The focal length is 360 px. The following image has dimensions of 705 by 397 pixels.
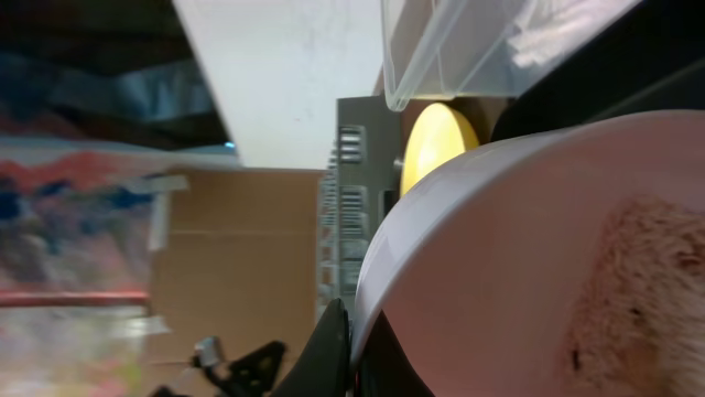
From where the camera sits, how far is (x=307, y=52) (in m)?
0.660

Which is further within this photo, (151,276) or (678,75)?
(151,276)

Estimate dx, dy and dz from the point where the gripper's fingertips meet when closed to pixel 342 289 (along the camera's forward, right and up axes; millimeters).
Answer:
(401, -10, -93)

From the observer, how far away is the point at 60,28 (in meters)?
1.200

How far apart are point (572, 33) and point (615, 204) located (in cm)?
9.1

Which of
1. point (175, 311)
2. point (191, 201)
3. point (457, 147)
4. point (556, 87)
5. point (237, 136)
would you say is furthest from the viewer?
point (191, 201)

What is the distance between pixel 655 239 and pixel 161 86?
4.447 ft

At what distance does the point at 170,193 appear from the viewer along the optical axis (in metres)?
1.173

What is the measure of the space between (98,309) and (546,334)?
4.158 feet

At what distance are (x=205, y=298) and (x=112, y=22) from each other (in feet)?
3.239

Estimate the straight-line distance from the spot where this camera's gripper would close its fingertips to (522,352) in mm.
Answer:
81

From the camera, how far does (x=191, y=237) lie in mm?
1146

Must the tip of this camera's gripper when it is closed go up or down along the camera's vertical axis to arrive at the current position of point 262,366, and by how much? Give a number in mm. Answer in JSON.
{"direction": "down", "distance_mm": 211}

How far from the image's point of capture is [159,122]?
117.4cm

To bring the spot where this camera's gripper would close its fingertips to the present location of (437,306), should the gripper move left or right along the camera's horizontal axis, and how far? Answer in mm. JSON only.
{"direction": "right", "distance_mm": 31}

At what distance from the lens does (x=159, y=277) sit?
1101mm

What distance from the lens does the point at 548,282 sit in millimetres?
131

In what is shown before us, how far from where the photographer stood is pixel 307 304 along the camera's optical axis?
1133 mm

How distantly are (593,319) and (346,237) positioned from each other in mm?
393

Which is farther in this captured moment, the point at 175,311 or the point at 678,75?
the point at 175,311

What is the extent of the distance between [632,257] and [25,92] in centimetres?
158.4

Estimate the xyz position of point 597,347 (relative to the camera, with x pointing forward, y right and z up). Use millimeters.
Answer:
(131, 92, -56)

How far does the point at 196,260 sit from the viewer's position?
1129 mm

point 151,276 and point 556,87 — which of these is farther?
point 151,276

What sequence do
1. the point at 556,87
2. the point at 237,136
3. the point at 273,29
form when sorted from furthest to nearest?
the point at 237,136 > the point at 273,29 > the point at 556,87

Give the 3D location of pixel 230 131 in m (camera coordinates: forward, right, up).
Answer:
(0.972, -0.323, 0.177)

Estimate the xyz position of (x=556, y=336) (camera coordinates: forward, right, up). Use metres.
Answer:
(0.135, 0.079, -0.053)
